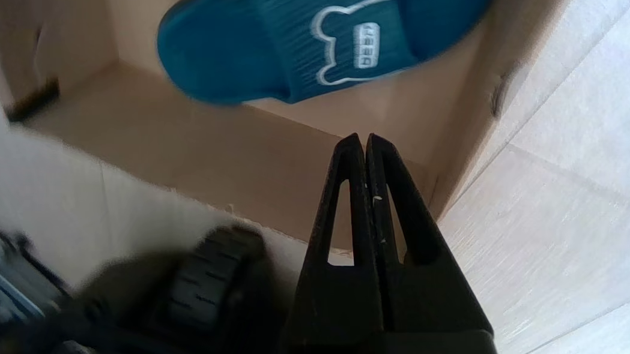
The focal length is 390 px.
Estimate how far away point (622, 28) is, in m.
0.242
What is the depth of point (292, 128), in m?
0.354
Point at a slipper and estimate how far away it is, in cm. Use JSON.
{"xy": [326, 15], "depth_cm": 23.1}
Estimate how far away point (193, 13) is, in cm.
27.5
